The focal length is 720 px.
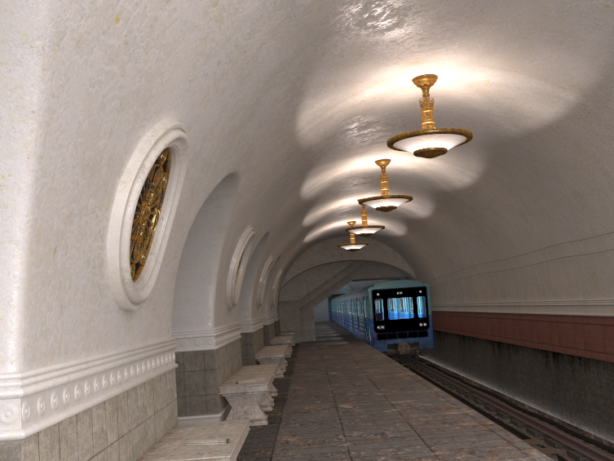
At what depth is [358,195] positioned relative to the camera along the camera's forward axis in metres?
17.4

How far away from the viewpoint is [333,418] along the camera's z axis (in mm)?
8941

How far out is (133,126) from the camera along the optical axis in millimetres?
3990

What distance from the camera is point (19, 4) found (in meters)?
2.58

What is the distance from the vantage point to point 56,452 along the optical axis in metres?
3.27

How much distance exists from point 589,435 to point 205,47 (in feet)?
32.3

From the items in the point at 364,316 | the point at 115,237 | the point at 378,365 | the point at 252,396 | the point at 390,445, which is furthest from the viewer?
the point at 364,316

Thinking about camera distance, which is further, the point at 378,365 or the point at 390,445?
the point at 378,365

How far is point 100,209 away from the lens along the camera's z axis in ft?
12.7

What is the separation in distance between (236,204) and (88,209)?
4.86 metres

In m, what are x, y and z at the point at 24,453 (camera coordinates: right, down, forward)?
(-1.12, 0.89, 2.91)

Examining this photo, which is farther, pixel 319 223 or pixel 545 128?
pixel 319 223

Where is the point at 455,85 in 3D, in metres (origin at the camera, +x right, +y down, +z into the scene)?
(1.82, -1.78, 8.83)

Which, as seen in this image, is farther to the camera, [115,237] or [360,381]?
[360,381]

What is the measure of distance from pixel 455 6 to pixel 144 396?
14.0 ft

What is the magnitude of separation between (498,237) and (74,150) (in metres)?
12.6

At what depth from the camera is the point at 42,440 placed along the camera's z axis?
3117 millimetres

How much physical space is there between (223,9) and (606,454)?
790cm

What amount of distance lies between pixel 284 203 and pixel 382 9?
6769 mm

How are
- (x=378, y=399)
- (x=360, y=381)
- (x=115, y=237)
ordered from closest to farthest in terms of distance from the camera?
1. (x=115, y=237)
2. (x=378, y=399)
3. (x=360, y=381)

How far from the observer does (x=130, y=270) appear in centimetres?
458

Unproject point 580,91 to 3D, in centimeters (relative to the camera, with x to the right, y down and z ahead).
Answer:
(301, -153, 786)

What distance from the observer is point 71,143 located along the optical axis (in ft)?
10.6
